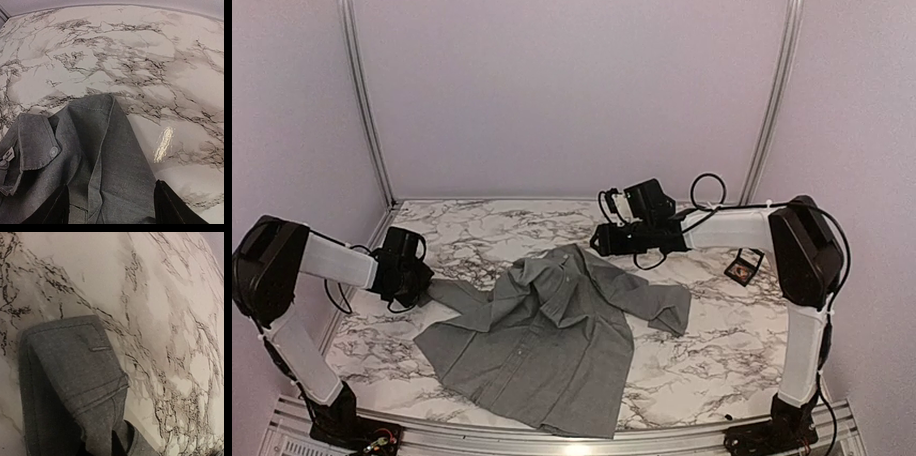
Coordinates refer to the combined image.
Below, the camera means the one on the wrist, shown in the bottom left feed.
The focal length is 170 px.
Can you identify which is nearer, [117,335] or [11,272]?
[11,272]

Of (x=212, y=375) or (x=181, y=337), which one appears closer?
(x=181, y=337)

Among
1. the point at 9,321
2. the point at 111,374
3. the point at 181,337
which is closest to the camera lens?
the point at 9,321

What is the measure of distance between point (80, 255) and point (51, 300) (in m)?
0.041

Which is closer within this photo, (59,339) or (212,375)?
(59,339)

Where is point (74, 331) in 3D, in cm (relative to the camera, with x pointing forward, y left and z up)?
(9.8, 2.2, 0.7)

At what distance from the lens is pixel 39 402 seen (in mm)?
84

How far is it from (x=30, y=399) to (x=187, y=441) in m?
0.173

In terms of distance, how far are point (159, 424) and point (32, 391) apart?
0.109 metres

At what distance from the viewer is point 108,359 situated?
108 millimetres

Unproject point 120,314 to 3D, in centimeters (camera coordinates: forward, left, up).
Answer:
(12.0, -0.6, 2.1)

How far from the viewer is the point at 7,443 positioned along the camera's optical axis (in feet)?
0.229

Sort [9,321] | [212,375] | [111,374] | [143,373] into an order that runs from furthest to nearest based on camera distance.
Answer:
[212,375]
[143,373]
[111,374]
[9,321]

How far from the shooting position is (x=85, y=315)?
4.12 inches

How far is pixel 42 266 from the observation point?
0.092 m

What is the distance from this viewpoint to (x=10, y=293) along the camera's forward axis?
0.264 feet

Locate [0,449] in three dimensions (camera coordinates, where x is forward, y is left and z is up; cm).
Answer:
(6.7, 6.1, -5.9)

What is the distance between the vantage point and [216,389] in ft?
0.669

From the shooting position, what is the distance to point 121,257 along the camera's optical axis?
0.128m

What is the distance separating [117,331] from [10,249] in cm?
9.1

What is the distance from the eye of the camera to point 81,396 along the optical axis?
0.303ft

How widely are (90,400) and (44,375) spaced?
3.0 cm

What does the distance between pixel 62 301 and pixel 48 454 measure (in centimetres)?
9.4
